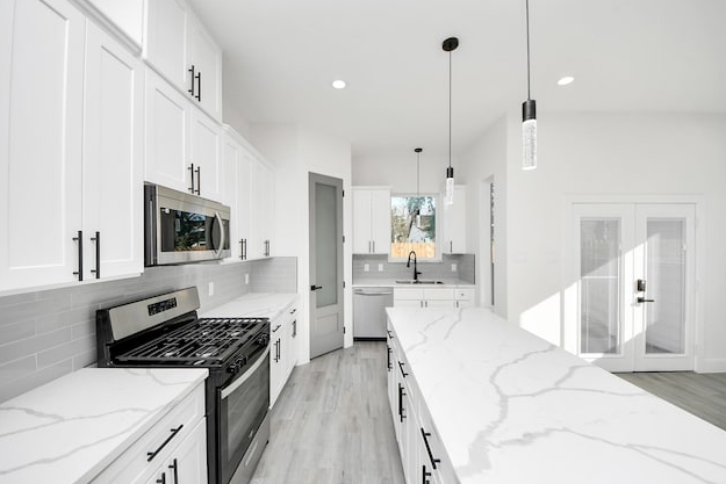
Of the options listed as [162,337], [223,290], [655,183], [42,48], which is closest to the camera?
[42,48]

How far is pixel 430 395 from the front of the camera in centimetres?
122

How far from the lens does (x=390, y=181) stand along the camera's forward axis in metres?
5.30

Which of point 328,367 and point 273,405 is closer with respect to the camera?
point 273,405

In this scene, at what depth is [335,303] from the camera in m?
4.28

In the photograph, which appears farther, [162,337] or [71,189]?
[162,337]

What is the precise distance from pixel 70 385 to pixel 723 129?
6.02 metres

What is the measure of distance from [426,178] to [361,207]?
1.25 meters

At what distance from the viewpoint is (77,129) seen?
43.0 inches

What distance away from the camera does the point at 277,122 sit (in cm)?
381

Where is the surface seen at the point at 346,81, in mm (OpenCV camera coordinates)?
(-148, -1452, 2904)

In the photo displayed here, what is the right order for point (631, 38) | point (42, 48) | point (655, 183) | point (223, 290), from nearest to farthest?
point (42, 48), point (631, 38), point (223, 290), point (655, 183)

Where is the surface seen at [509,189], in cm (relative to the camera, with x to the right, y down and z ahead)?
(160, -57, 352)

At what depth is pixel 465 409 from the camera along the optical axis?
1.11 metres

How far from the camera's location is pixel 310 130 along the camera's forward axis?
13.0 feet

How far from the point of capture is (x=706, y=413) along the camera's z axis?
2.77 m

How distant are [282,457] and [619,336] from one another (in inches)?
148

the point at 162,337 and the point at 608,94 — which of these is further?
the point at 608,94

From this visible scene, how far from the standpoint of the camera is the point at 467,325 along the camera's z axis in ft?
7.49

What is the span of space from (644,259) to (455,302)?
2174mm

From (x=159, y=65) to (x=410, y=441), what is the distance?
7.55 ft

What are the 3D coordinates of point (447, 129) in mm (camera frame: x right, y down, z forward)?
(1087, -1445, 4119)

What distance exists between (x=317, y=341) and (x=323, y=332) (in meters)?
0.14
